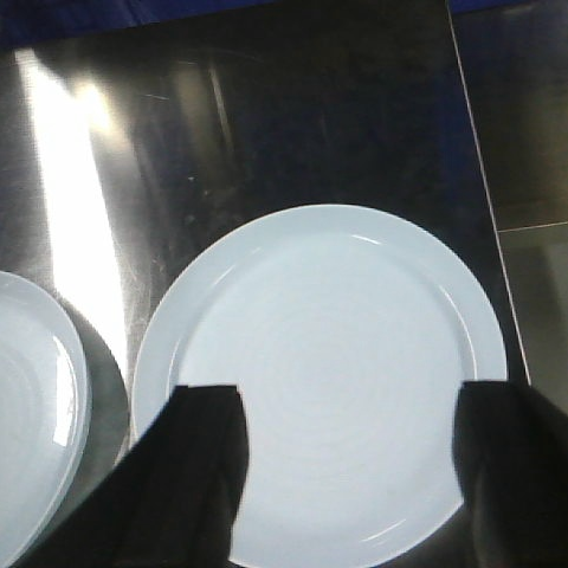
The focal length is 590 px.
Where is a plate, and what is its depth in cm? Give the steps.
Position in the image: (348, 326)
Endpoints: (214, 243), (438, 526)
Apparent span = √((438 - 214)² + (526 - 243)²) = 361 px
True span ≈ 18.4 cm
Distance = focal length · true span / apparent span = 590 · 18.4 / 361 = 30.1 cm
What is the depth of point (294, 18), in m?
0.441
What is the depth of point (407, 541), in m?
0.254
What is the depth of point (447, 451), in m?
0.275
